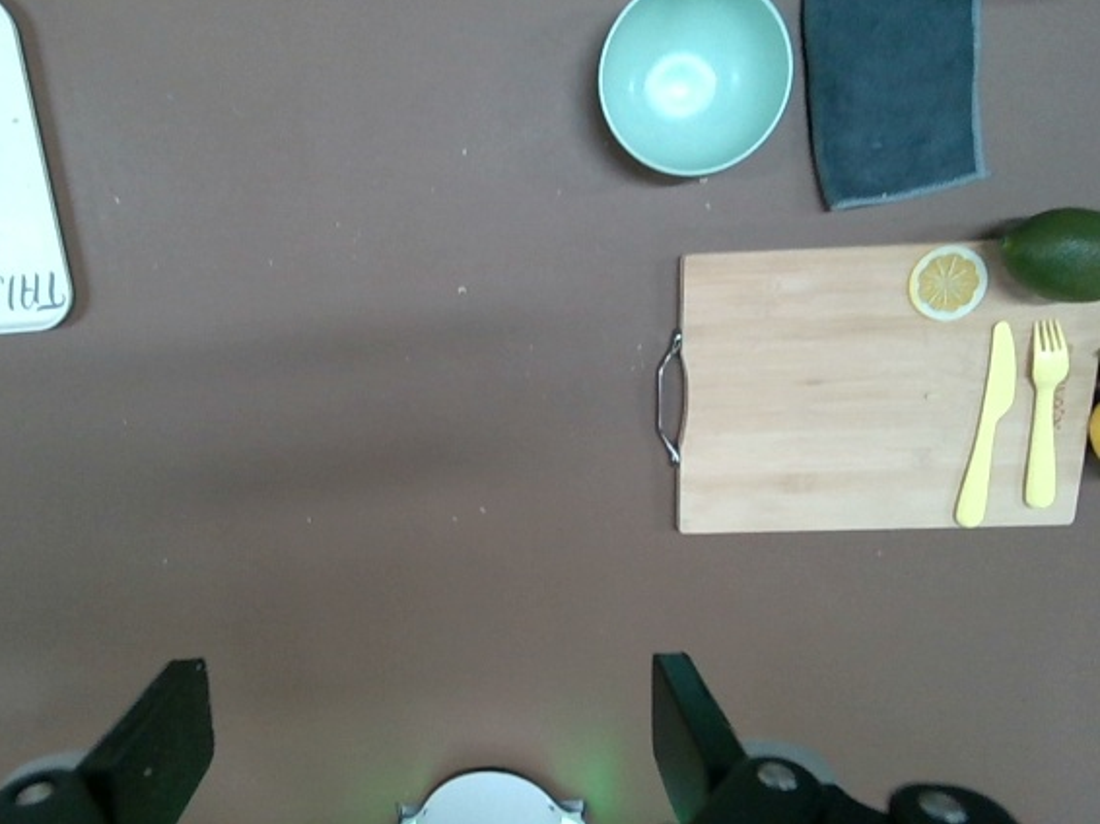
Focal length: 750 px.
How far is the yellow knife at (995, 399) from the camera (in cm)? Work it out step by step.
Actual size ≈ 16.6 cm
Opposite edges: (969, 527), (1010, 331)
Size in the image = sqrt((1010 - 969)^2 + (527 - 331)^2) = 200 px
Depth = focal length * actual size / size in the image = 750 * 16.6 / 200 = 62.3 cm
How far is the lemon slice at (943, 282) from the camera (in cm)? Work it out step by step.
Actual size ≈ 5.8 cm
Opposite edges: (910, 282), (986, 282)
Size in the image = 986 - 910 = 76 px
Depth = focal length * actual size / size in the image = 750 * 5.8 / 76 = 57.2 cm
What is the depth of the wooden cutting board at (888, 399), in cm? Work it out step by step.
Actual size ≈ 23.5 cm
Opposite edges: (886, 247), (890, 526)
Size in the image = sqrt((890 - 886)^2 + (526 - 247)^2) = 279 px
Depth = focal length * actual size / size in the image = 750 * 23.5 / 279 = 63.2 cm
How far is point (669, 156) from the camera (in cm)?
56.0
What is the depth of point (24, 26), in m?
0.589
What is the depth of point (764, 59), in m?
0.533
